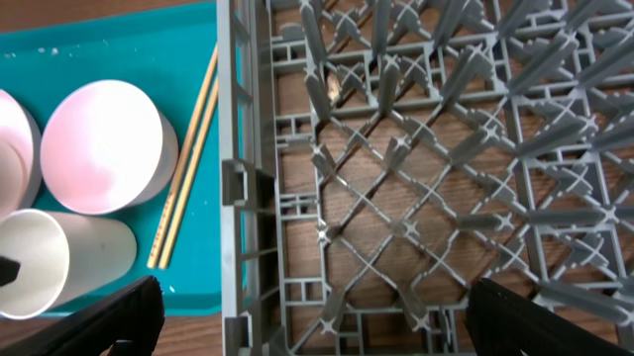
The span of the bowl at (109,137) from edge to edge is 11.7 cm.
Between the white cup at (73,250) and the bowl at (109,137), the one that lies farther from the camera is the bowl.
